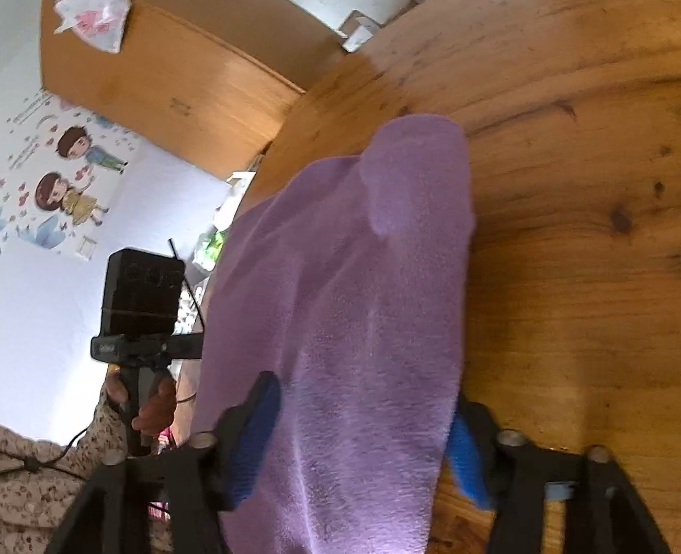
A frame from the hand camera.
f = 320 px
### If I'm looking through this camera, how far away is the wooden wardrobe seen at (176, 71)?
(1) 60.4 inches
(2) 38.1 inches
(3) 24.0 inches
2

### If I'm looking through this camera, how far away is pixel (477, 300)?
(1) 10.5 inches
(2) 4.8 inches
2

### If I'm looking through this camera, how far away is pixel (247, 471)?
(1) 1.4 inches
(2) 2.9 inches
2

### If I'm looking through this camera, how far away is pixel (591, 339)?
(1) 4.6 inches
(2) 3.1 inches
2

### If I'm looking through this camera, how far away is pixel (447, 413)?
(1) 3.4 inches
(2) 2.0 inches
1

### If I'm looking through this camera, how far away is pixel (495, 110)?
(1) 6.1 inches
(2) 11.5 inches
1

